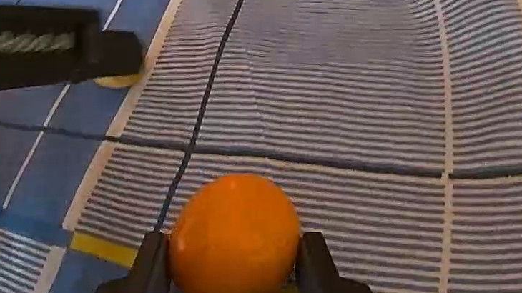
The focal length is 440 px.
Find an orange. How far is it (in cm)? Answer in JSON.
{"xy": [235, 235], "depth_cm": 11.1}
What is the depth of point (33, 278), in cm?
14.8
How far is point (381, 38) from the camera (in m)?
0.18
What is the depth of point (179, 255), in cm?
11.4
